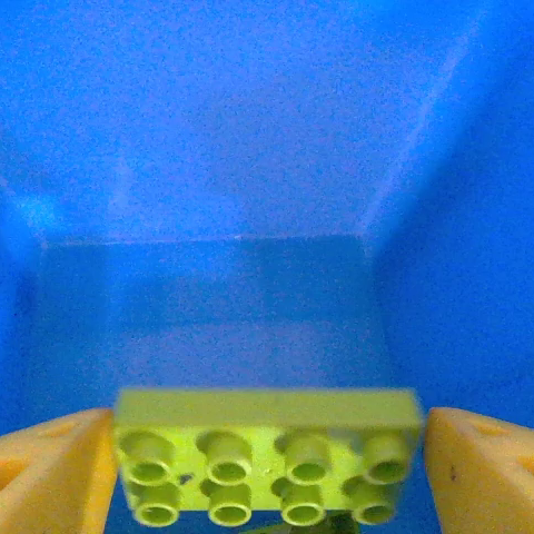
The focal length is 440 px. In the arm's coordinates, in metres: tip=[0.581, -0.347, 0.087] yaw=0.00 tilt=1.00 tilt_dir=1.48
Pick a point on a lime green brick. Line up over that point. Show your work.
Lime green brick: at (268, 462)
Where the gripper would land: (271, 433)
Offset right in the picture ≈ -0.001 m
Offset up in the picture ≈ -0.006 m
Picture right, in the arm's axes = (cos(yaw), sin(yaw)) = (cos(0.00), sin(0.00)) = (1.000, 0.000)
Picture up, in the arm's axes = (-sin(yaw), cos(yaw)) = (0.000, 1.000)
Move = offset right × picture right + offset up × picture up = -0.001 × (1.000, 0.000) + (-0.006) × (0.000, 1.000) = (-0.001, -0.006) m
New position = tip + move = (0.581, -0.347) + (-0.001, -0.006) = (0.580, -0.353) m
Distance to move = √((-0.001)² + (-0.006)²) = 0.006 m
Lined up before the move (within 0.02 m)? 0.006 < 0.02, so yes
